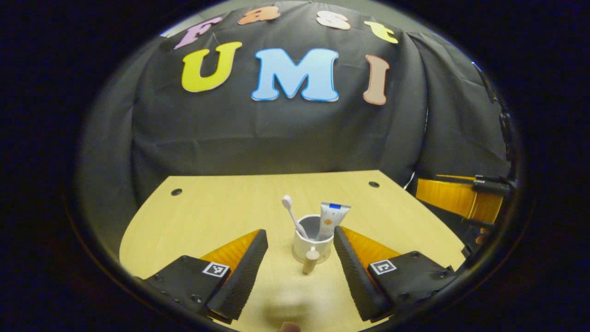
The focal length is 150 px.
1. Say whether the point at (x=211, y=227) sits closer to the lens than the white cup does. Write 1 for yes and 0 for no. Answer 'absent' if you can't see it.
0
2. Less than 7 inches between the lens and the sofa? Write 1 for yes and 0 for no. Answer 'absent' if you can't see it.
absent
